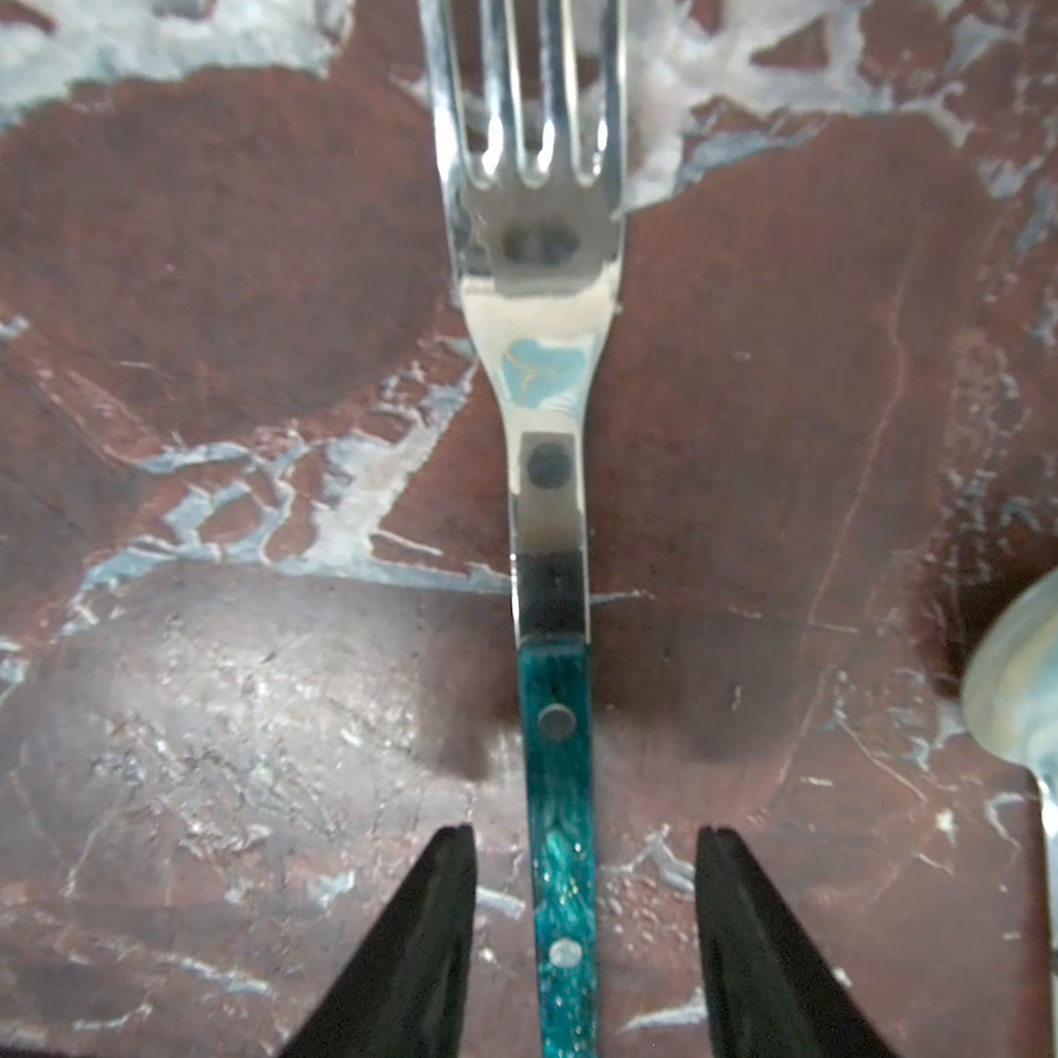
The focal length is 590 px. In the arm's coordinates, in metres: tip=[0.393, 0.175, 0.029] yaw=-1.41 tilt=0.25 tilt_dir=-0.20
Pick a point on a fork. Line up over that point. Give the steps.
Fork: pixel (556, 778)
Where the gripper would land: (581, 817)
Offset right in the image ≈ -0.004 m
Offset up in the image ≈ 0.008 m
Image right, in the arm's axes = (cos(yaw), sin(yaw)) = (cos(-1.41), sin(-1.41)) = (0.160, -0.987)
Image up, in the arm's axes = (-sin(yaw), cos(yaw)) = (0.987, 0.160)
Move = offset right × image right + offset up × image up = -0.004 × (0.160, -0.987) + 0.008 × (0.987, 0.160) = (0.007, 0.005) m
New position = tip + move = (0.393, 0.175) + (0.007, 0.005) = (0.400, 0.180) m
Length of the move = √(0.007² + 0.005²) = 0.009 m
Lined up to begin with (within 0.02 m)? 0.009 < 0.02, so yes
